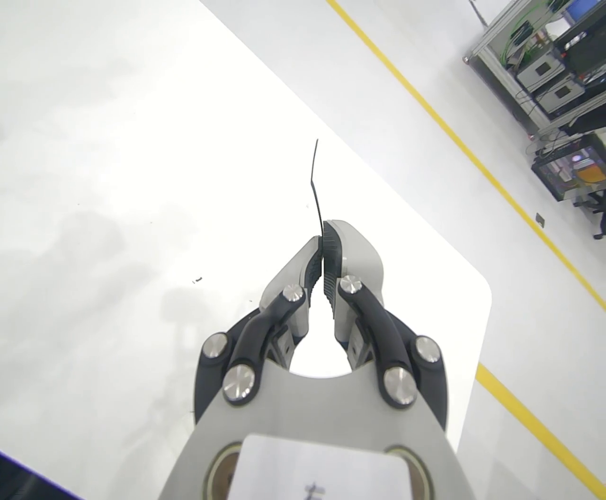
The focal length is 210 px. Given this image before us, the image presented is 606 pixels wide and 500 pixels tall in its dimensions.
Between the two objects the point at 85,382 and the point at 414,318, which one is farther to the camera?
the point at 414,318

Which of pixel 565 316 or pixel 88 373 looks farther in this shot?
pixel 565 316

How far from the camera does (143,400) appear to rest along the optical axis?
24.3 cm

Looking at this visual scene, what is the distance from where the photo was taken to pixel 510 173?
6.626 feet

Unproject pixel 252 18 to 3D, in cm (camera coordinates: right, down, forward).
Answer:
(-45.8, -142.1, 139.3)

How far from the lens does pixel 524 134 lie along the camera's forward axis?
232.4 centimetres

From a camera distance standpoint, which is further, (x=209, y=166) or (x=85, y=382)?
(x=209, y=166)

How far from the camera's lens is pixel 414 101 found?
178.3 cm

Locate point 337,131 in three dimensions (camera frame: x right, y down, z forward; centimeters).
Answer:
(11.1, -69.0, 141.4)

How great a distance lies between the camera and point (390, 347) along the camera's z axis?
6.6cm

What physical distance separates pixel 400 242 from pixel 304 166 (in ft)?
0.831

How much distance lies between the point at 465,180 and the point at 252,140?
1.918 metres

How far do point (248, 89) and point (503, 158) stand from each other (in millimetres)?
2550

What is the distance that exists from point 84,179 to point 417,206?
156.8cm

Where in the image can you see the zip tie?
(317, 200)

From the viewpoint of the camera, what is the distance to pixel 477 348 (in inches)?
17.72

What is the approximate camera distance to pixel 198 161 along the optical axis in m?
0.339

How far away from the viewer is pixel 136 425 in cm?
23.5
